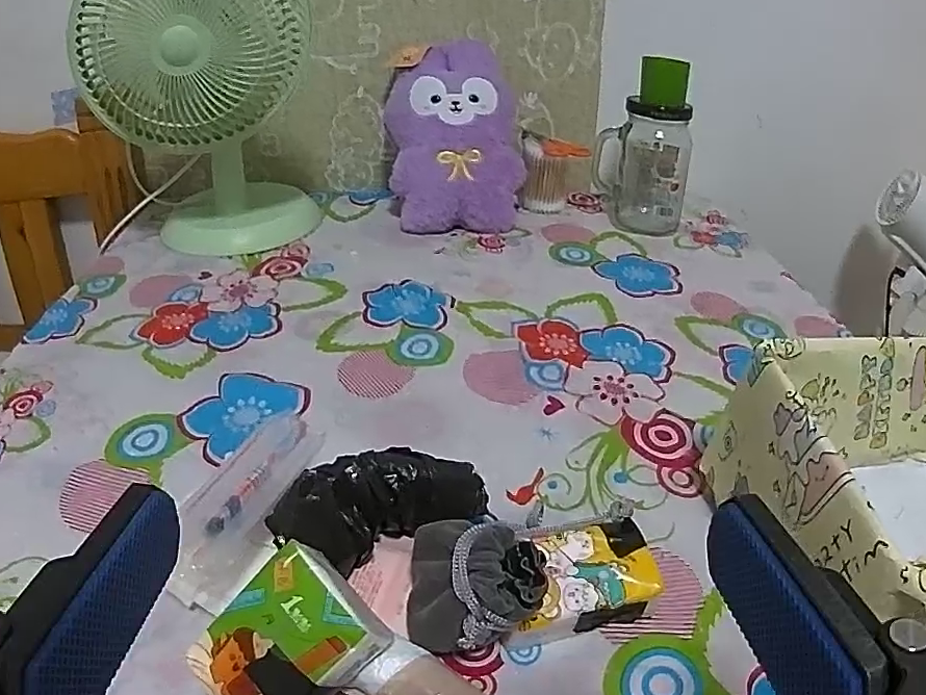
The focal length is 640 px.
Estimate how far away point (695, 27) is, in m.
0.69
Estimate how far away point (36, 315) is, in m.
0.78
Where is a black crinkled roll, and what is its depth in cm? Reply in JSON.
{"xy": [393, 496], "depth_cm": 28.6}
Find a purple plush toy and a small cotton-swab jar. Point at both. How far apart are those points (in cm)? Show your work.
Purple plush toy: at (456, 143), depth ≈ 62.4 cm
Small cotton-swab jar: at (544, 179), depth ≈ 69.0 cm
Difference in the image plane ≈ 10.1 cm
Depth difference = 69.0 - 62.4 = 6.6 cm
Straight-line distance = √(difference in the image plane² + depth difference²) = √(10.1² + 6.6²) = 12.1 cm
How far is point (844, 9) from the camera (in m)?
0.67
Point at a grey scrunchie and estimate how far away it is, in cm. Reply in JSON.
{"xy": [471, 580], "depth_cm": 22.0}
